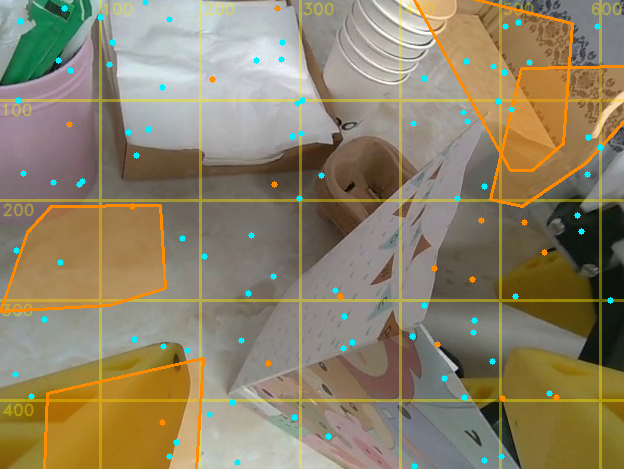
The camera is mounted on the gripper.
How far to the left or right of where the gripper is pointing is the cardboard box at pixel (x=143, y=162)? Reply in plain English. The off-center distance of the cardboard box at pixel (x=143, y=162) from the gripper centerline is 172 millimetres to the left.
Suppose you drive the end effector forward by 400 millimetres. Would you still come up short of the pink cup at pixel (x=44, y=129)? no
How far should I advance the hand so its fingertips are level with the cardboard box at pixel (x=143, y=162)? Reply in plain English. In the gripper's forward direction, the gap from the tips to the cardboard box at pixel (x=143, y=162) measures 274 millimetres.
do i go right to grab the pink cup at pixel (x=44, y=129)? no
